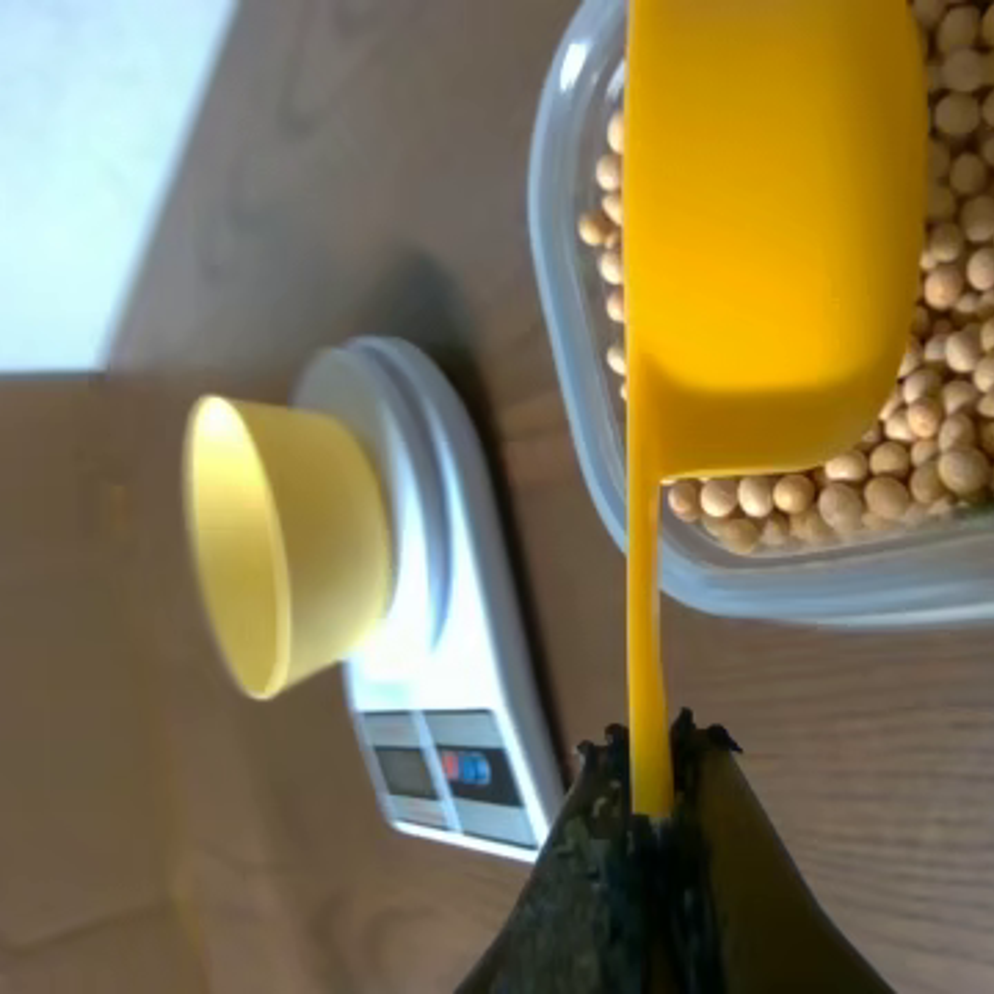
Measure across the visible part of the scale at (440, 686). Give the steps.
Physical span ≈ 21.4 cm
Edges: (360, 339), (478, 848)
Apparent span = √((478 − 360)² + (848 − 339)²) = 522 px
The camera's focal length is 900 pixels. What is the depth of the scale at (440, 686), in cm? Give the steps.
Depth = focal length × physical span ÷ apparent span = 900 × 21.4 ÷ 522 = 36.9 cm
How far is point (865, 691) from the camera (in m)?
0.224
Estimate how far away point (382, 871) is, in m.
0.504
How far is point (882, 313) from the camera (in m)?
0.100
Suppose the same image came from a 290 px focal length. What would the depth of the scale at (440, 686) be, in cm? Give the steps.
Depth = focal length × physical span ÷ apparent span = 290 × 21.4 ÷ 522 = 11.9 cm
